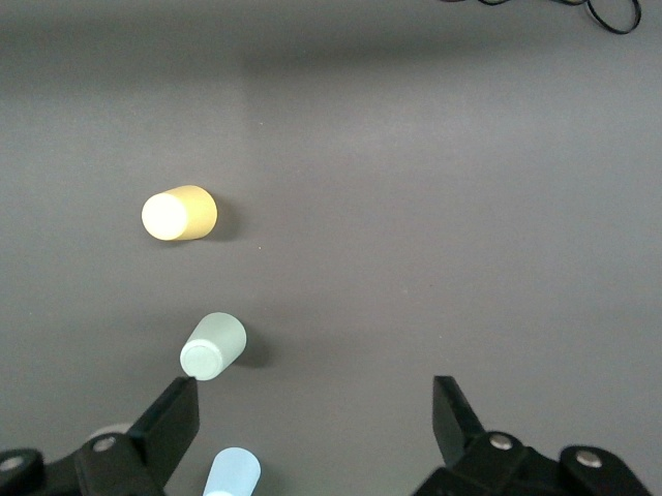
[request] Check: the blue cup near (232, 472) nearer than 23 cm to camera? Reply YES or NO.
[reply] NO
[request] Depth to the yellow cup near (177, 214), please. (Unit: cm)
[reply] 48.1
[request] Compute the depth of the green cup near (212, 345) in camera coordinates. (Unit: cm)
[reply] 50.1
